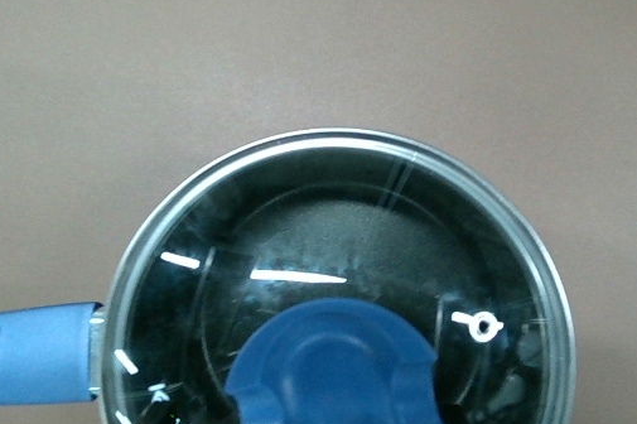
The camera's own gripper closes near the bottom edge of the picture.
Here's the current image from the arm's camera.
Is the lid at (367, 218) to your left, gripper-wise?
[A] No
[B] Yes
A
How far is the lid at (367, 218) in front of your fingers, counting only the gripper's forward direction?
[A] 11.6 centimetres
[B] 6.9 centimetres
B
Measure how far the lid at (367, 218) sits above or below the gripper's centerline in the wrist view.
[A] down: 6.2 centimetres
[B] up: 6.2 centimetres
B
